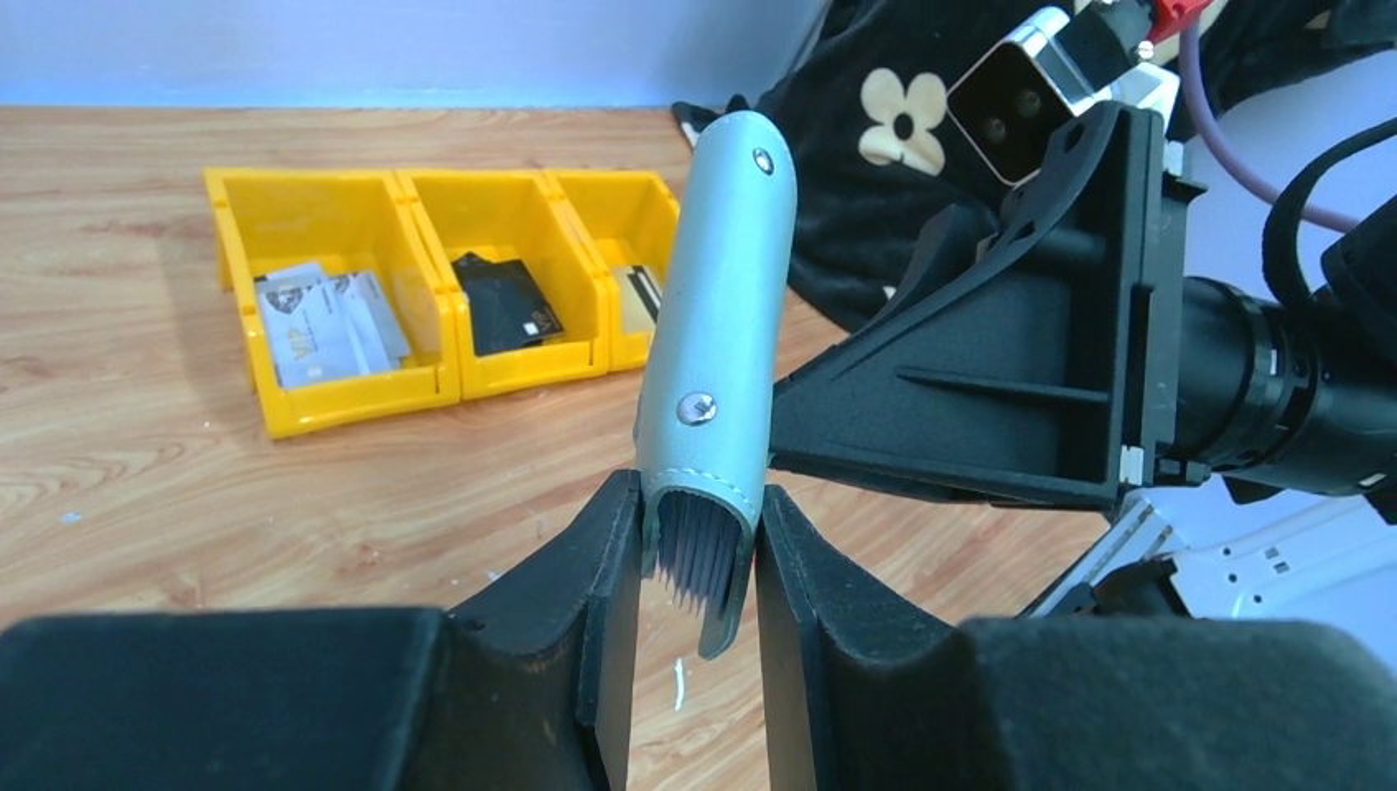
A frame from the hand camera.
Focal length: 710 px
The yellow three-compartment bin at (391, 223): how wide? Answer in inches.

Around 9.9 in

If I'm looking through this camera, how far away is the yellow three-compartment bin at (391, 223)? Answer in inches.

Around 20.3 in

